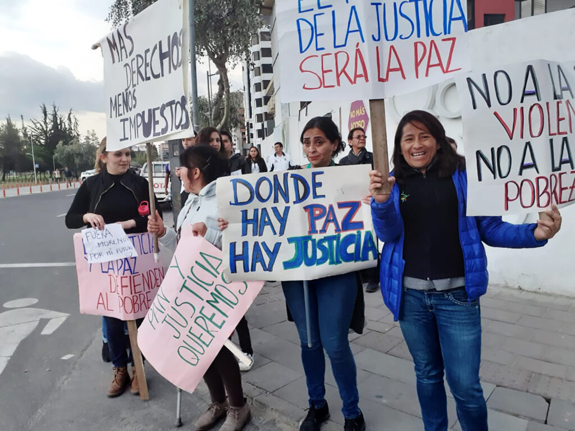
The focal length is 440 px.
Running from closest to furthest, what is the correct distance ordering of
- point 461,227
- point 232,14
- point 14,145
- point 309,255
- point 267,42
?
point 461,227 → point 309,255 → point 232,14 → point 267,42 → point 14,145

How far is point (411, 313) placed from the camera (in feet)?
7.30

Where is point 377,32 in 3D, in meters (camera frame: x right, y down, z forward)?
(0.44, -0.90, 2.19)

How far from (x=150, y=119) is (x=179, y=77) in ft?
1.30

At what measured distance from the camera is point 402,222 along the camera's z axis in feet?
7.25

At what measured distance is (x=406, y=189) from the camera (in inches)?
87.3

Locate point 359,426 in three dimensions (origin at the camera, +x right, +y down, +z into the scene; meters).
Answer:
(0.43, 1.26, 2.67)

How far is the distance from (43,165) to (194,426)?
82.8m

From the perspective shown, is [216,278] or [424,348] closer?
[424,348]

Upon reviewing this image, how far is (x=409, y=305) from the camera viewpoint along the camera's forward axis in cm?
223

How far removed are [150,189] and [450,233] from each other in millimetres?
1979

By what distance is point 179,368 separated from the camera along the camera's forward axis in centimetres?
274

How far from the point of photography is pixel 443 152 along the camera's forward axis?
7.07 feet

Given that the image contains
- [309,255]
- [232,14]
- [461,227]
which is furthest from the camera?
[232,14]

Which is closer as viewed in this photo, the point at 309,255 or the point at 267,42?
the point at 309,255

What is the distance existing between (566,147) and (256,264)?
165cm

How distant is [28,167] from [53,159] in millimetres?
4118

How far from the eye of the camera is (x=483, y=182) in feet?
6.40

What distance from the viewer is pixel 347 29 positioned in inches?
87.0

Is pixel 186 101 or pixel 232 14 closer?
pixel 186 101

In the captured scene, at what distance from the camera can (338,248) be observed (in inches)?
99.7

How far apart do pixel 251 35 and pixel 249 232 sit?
13396 mm

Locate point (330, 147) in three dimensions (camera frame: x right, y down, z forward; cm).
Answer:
(25, -40, 263)
